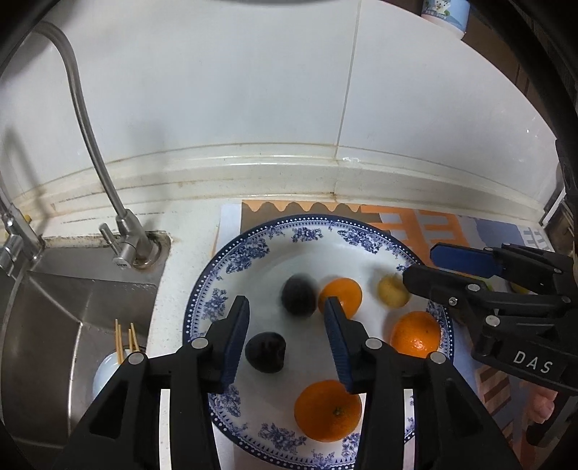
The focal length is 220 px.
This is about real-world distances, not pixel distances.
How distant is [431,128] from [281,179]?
0.20 meters

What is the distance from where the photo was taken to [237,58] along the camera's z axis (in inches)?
5.83

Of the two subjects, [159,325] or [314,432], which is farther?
[159,325]

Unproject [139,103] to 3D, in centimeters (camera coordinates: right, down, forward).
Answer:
(-15.7, -15.3, 16.3)

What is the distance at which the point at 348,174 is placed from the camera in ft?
0.80

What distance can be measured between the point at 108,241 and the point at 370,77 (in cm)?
29.0

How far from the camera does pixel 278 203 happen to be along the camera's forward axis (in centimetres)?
23.7

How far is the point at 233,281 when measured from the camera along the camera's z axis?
0.17 metres

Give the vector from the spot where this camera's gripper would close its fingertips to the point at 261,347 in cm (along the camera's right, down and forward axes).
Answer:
(-1.5, 2.8, -0.4)

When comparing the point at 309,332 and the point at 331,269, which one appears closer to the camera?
the point at 309,332

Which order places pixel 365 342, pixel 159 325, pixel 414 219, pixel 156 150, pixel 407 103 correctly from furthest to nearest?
pixel 414 219, pixel 156 150, pixel 407 103, pixel 159 325, pixel 365 342

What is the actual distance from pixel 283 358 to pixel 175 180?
0.732ft

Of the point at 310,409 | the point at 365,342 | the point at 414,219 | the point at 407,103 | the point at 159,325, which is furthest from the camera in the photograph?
the point at 414,219

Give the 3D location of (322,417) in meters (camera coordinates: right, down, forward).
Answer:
(0.019, 0.092, 0.092)

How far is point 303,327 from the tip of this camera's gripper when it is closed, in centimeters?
3.9

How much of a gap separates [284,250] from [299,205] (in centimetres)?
6.3

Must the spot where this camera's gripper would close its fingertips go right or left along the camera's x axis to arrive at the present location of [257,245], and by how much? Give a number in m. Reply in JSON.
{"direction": "left", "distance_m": 0.025}

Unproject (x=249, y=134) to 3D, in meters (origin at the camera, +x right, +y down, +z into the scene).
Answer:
(-0.040, -0.119, 0.215)

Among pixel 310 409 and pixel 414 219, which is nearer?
pixel 310 409

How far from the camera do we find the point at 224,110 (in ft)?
0.62

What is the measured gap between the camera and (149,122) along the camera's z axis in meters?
0.18

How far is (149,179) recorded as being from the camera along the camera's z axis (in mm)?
227

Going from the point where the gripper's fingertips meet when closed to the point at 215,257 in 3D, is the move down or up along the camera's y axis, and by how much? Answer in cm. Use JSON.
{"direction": "up", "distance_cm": 2.5}

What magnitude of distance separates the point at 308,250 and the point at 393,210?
5.14 inches

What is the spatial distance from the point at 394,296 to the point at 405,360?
0.312 feet

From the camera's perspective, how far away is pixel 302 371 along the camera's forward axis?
0.14 meters

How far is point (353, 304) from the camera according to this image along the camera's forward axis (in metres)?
0.15
